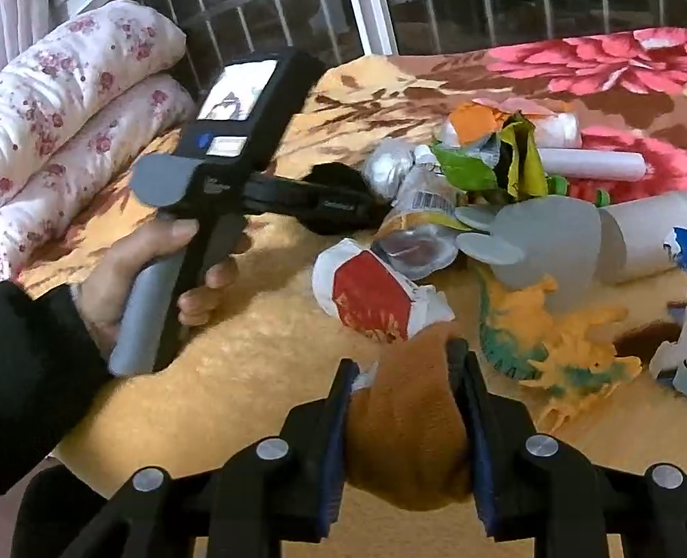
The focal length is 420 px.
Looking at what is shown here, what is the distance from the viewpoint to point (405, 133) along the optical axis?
1.461 ft

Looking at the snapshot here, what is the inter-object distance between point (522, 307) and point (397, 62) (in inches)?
22.59

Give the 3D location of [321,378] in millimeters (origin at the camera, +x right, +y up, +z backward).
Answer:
(-12, -50, -210)

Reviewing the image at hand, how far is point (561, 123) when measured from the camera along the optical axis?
283 mm

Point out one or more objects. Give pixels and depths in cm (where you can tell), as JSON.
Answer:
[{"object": "grey cup", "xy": [541, 244], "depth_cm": 19.0}, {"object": "brown cloth wad", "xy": [405, 421], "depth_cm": 9.2}, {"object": "white cylinder", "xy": [657, 231]}, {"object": "yellow-green toy dragon", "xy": [554, 348], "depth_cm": 14.5}, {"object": "rolled floral quilt", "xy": [43, 135]}, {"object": "red-and-white wrapper", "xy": [372, 292], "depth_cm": 21.1}]

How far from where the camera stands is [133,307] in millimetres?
220

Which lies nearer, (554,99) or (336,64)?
(554,99)

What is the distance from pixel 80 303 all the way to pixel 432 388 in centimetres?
23.3

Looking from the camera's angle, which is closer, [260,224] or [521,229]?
[521,229]

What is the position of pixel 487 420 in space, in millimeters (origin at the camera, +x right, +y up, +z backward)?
(31, -32, -85)

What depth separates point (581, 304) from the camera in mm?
198

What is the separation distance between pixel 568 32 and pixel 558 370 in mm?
721

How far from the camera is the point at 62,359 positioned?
0.22 meters

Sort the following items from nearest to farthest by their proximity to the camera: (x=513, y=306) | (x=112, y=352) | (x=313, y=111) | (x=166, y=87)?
(x=513, y=306) → (x=112, y=352) → (x=313, y=111) → (x=166, y=87)

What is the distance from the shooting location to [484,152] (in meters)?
0.22

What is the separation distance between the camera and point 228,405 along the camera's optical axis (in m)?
0.21

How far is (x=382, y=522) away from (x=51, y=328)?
0.22 m

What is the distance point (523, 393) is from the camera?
157mm
